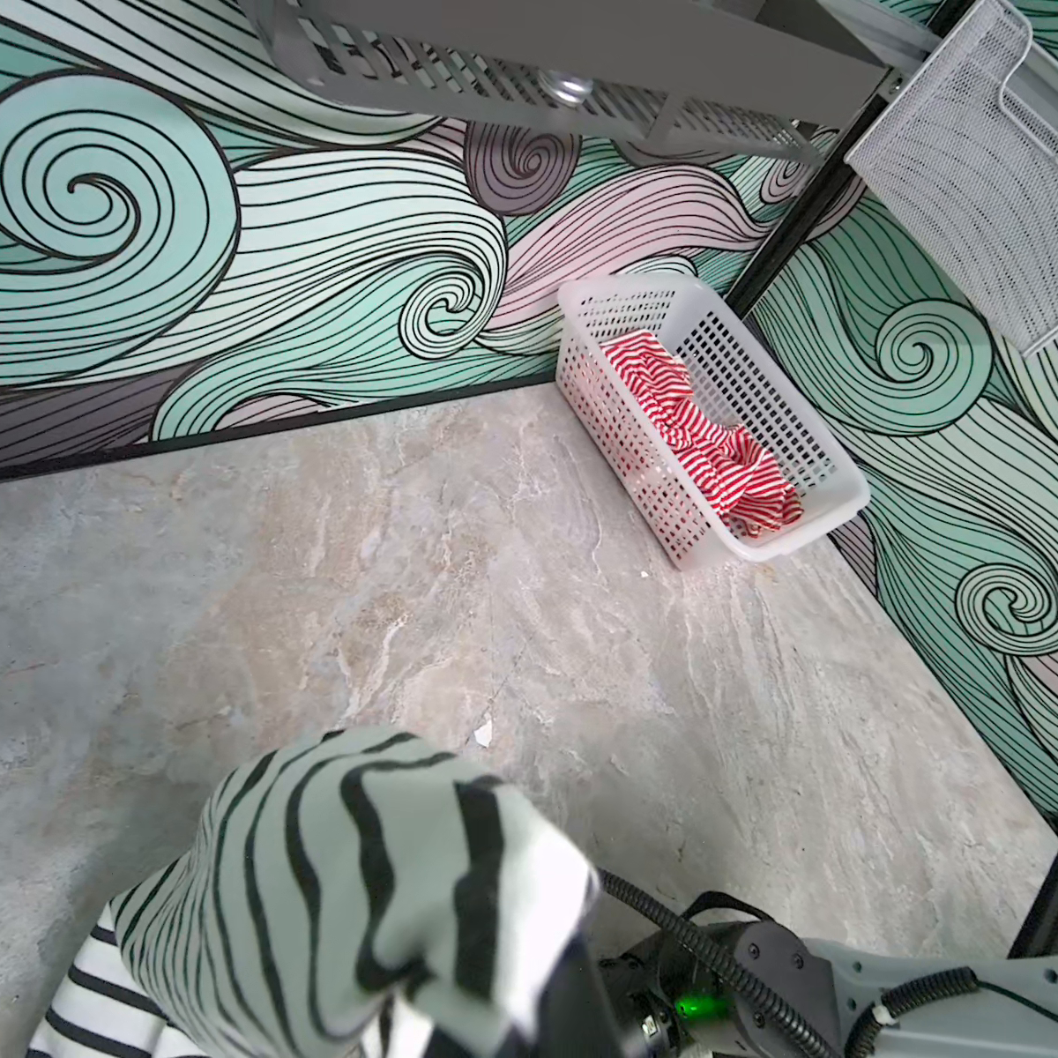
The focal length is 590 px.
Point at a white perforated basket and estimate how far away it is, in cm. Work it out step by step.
Position in the image: (823, 457)
Endpoints: (608, 275), (789, 553)
Size in the image = √((789 − 608)² + (553 − 275)²) = 332 px
True size ≈ 33.9 cm
Depth = focal length × true size / size in the image = 590 × 33.9 / 332 = 60.2 cm
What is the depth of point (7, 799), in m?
0.343
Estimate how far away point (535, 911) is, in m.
0.077
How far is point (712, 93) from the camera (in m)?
0.317
